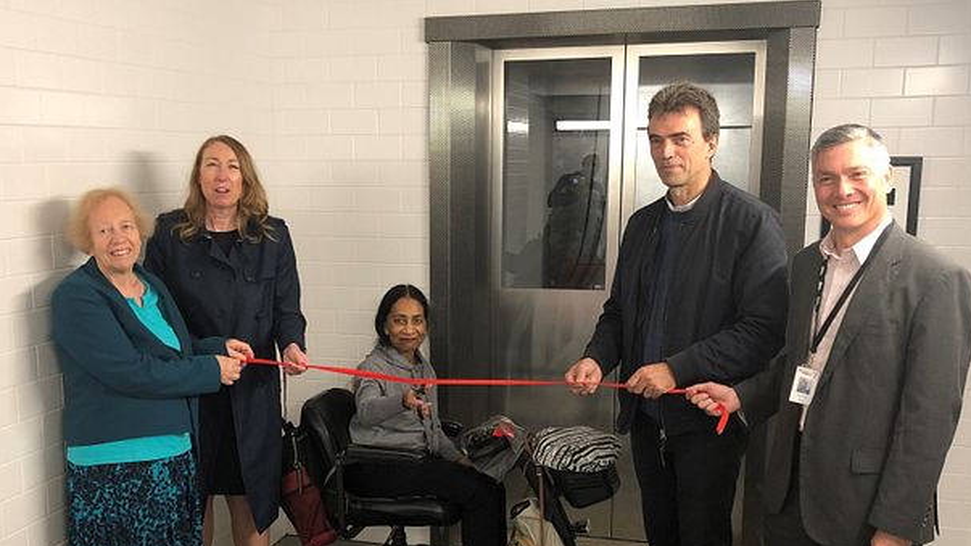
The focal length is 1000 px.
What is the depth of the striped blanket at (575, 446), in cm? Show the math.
Edges: (530, 448), (620, 448)
Physical span ~ 29.4 cm
Span in the image = 620 - 530 = 90 px
Depth = focal length * physical span / span in the image = 1000 * 29.4 / 90 = 326.7 cm
